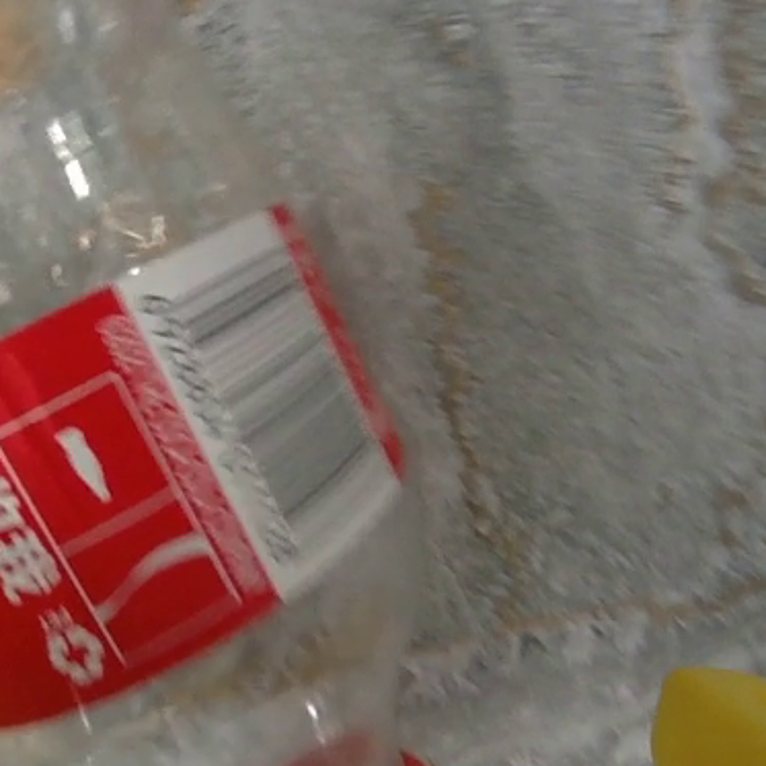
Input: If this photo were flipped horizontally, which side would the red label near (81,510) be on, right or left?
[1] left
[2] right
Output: [2] right
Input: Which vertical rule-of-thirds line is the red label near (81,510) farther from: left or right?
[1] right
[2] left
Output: [1] right
